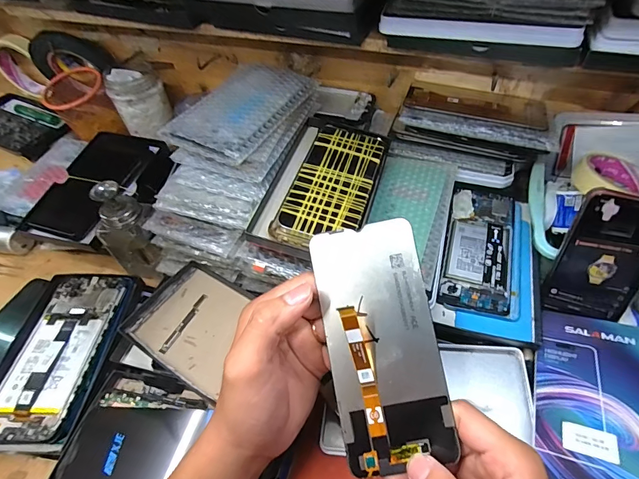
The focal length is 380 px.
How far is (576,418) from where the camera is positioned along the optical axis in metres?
0.28

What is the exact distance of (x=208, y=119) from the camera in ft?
1.19

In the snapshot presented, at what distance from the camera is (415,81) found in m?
0.46

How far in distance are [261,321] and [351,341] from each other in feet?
0.18

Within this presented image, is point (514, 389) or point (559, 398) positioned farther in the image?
point (514, 389)

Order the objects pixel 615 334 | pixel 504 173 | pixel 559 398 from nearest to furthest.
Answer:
pixel 559 398 < pixel 615 334 < pixel 504 173

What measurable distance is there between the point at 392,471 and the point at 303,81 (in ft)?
1.24

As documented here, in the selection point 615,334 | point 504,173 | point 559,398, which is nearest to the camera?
point 559,398

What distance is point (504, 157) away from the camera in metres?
0.42

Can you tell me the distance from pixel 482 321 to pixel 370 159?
0.20 m

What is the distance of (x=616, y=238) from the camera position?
31.2 centimetres

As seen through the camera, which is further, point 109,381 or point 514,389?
point 109,381

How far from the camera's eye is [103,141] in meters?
0.55

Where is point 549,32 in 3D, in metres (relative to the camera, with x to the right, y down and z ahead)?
(0.203, -0.182, 0.315)

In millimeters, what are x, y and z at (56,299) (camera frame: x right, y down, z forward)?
(-270, 62, 417)

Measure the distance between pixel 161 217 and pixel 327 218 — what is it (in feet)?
0.55

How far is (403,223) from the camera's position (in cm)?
25.1

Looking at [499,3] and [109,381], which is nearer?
[499,3]

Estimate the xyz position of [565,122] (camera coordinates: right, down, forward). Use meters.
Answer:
(0.289, -0.138, 0.418)

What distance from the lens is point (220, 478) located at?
0.24m

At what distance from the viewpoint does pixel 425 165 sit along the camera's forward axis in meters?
0.42

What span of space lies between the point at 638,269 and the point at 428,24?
29.4 centimetres

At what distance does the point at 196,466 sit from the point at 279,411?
62 mm
